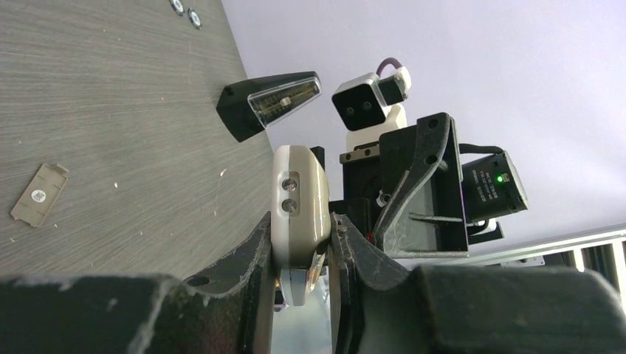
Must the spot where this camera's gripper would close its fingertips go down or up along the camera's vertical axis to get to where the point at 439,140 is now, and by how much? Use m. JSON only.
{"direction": "up", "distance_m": 0.044}

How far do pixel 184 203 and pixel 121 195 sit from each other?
0.106 m

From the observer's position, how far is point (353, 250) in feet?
0.313

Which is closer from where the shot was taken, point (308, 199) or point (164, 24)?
point (308, 199)

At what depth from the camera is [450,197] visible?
0.709ft

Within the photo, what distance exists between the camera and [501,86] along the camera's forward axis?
0.754 meters

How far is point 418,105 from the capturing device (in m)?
0.797

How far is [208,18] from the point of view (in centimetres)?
69.3

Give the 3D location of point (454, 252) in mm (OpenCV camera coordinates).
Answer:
(89, 47, 201)

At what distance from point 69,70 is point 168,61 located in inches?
7.57

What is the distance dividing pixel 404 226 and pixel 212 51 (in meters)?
0.631

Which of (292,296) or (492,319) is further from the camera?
(292,296)

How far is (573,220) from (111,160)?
1000mm

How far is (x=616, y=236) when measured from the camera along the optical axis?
78.5 centimetres

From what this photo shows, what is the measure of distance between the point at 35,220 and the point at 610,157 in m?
1.064

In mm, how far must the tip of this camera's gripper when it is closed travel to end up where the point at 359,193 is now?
140

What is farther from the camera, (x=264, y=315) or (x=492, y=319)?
(x=264, y=315)

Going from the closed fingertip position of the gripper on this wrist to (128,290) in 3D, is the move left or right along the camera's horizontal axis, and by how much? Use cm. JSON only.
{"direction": "left", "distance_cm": 1.6}

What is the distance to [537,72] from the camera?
0.733m

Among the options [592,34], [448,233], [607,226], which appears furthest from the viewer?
[607,226]

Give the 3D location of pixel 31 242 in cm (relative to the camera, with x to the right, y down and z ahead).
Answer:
(-23.5, 5.4, 26.3)

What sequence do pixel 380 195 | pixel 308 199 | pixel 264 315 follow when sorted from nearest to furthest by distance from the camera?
pixel 264 315, pixel 308 199, pixel 380 195

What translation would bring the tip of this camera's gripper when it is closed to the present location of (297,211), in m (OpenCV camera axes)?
(-0.002, -0.007, -0.038)

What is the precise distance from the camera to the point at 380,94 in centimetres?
27.7

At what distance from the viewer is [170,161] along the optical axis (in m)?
0.455

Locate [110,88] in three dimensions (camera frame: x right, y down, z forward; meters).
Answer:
(-0.247, -0.109, 0.384)

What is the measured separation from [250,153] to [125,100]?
1.092 ft
